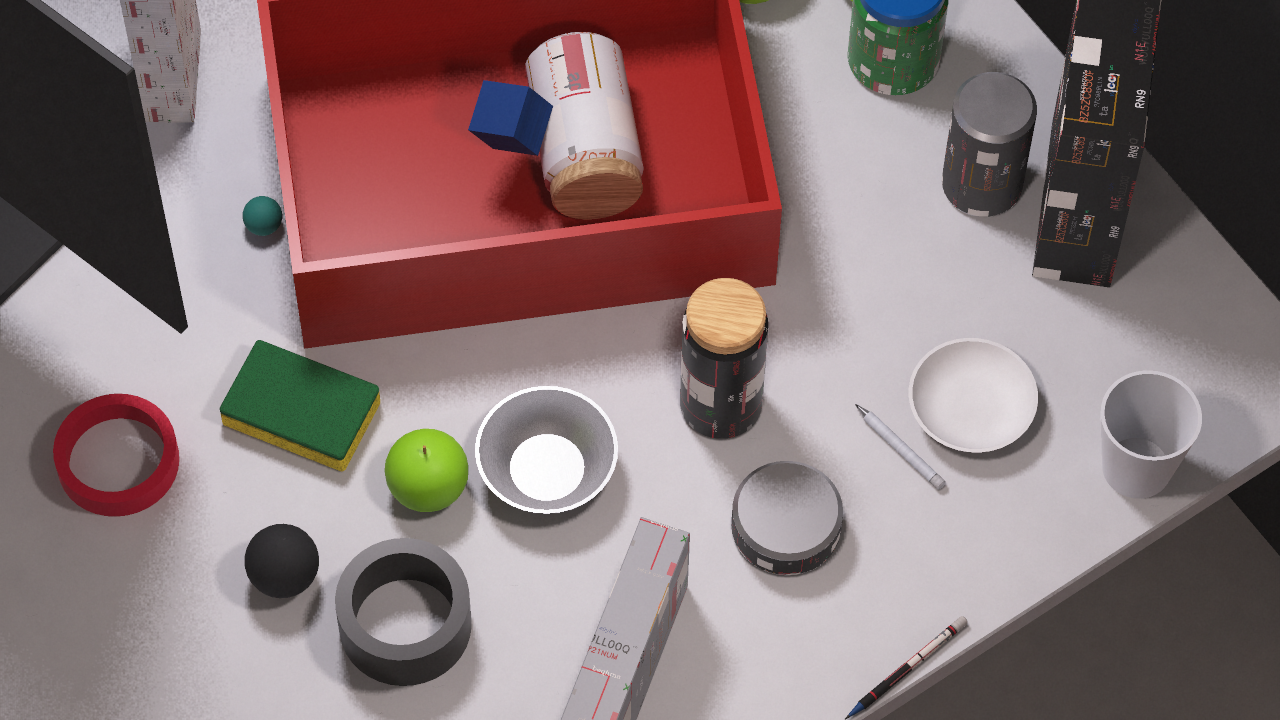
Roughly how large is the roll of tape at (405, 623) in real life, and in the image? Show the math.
Actual span ≈ 11.0 cm
Opposite edges: (392, 539), (415, 684)
Span in the image = √((415 − 392)² + (684 − 539)²) = 147 px
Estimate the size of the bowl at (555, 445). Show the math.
Actual span ≈ 10.8 cm
Opposite edges: (484, 481), (608, 419)
Span in the image = √((608 − 484)² + (481 − 419)²) = 139 px
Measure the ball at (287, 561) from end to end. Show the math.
Actual span ≈ 5.6 cm
Opposite edges: (244, 561), (318, 561)
Span in the image = 318 − 244 = 74 px
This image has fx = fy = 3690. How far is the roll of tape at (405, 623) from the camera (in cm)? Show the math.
Depth = focal length × actual span ÷ span in the image = 3690 × 11.0 ÷ 147 = 276.1 cm
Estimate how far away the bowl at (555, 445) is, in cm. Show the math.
Depth = focal length × actual span ÷ span in the image = 3690 × 10.8 ÷ 139 = 286.7 cm
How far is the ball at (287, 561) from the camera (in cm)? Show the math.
Depth = focal length × actual span ÷ span in the image = 3690 × 5.6 ÷ 74 = 279.2 cm
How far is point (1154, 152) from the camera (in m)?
3.34
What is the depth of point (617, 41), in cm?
306.8
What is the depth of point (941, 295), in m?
2.96
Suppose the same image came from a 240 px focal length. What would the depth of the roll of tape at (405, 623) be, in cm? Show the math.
Depth = focal length × actual span ÷ span in the image = 240 × 11.0 ÷ 147 = 18.0 cm
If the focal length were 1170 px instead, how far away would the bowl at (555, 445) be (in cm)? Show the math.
Depth = focal length × actual span ÷ span in the image = 1170 × 10.8 ÷ 139 = 90.9 cm
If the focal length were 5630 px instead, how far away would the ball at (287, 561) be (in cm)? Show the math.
Depth = focal length × actual span ÷ span in the image = 5630 × 5.6 ÷ 74 = 426.1 cm
